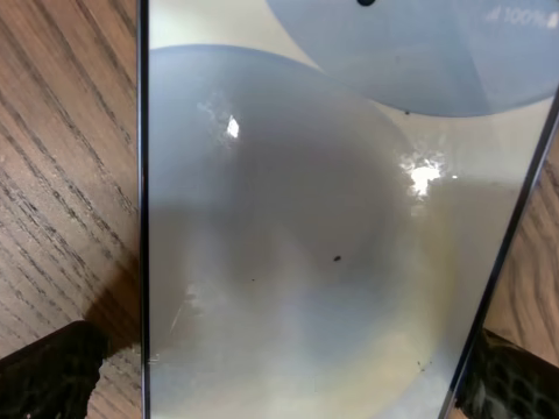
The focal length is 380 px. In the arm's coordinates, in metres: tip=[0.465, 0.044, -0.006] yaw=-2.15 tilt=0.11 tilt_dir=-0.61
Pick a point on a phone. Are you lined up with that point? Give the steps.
Phone: at (348, 118)
Where the gripper would land: (278, 339)
Gap right in the picture ≈ 0.014 m
Gap up in the picture ≈ 0.056 m
Picture right, in the arm's axes = (cos(yaw), sin(yaw)) = (cos(-2.15), sin(-2.15)) = (-0.547, -0.837)
Picture up, in the arm's axes = (-sin(yaw), cos(yaw)) = (0.837, -0.547)
Move = gap right · picture right + gap up · picture up = 0.014 · (-0.547, -0.837) + 0.056 · (0.837, -0.547) = (0.039, -0.042) m
Goal = tip + move = (0.465, 0.044) + (0.039, -0.042) = (0.504, 0.002) m
Length of the move = √(0.039² + (-0.042)²) = 0.057 m
Lined up (within 0.02 m)? 0.057 ≥ 0.02, so no
